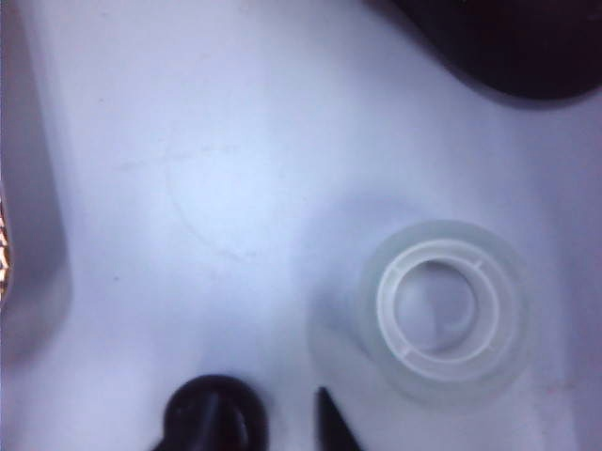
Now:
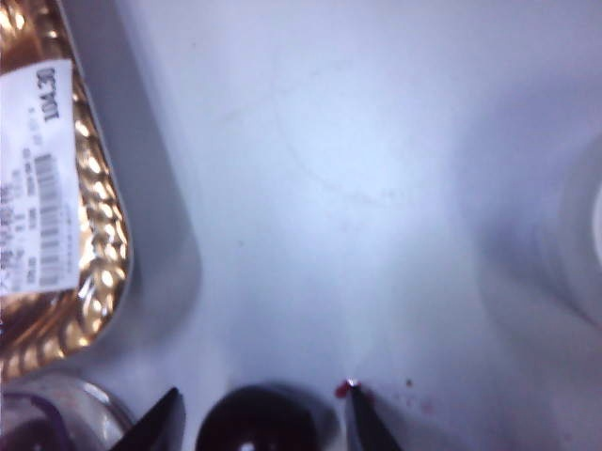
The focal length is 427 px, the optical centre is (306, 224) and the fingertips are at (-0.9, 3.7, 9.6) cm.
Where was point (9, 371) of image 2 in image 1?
out of view
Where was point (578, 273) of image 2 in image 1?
[365, 328]
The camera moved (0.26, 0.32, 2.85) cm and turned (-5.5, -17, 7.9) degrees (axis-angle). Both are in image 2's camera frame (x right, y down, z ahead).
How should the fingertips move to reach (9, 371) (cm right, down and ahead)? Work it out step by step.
In image 1: out of view, so can't triangulate
Depth ≈ 11.3 cm
Right of the camera = (x − centre x) × depth ÷ focal length = (9 − 306) × 11.3 ÷ 427 = -7.9 cm
Down from the camera = (y − centre y) × depth ÷ focal length = (371 − 224) × 11.3 ÷ 427 = 3.9 cm
From the fingertips = (right, down, depth) − fingertips = (-7.9, 3.9, 11.3) − (-0.9, 3.7, 9.6) = (-7.0, 0.2, 1.7) cm
Would closing now pinch that exact spot? no
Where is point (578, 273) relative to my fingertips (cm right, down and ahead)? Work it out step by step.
In image 1: (365, 328)
Lens distortion: small
With the camera's turn undone = (365, 328) rotated by (5.5, 17, -7.9) degrees = (514, 274)
Disparity in x = 514 − 578 = -64 px
Pixels from centre = 514 − 306 = 208 px
Depth = (focal length × move right − pixels from centre × move ahead) ÷ disparity = (427 × 0.26 − 208 × 2.85) ÷ (-64) = (111.02 − 592.8) ÷ (-64) = -481.78 ÷ (-64) = 7.5 cm
Right of the camera = (x − centre x) × depth ÷ focal length = (578 − 306) × 7.5 ÷ 427 = 4.8 cm
Down from the camera = (y − centre y) × depth ÷ focal length = (273 − 224) × 7.5 ÷ 427 = 0.9 cm
From the fingertips = (right, down, depth) − fingertips = (4.8, 0.9, 7.5) − (-0.9, 3.7, 9.6) = (5.7, -2.8, -2.1) cm
Would closing now pinch that exact spot? no
